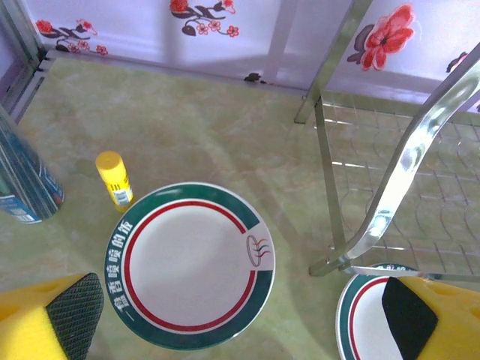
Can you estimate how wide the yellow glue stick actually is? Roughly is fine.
1in

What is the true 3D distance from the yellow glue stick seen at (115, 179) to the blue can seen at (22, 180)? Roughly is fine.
4in

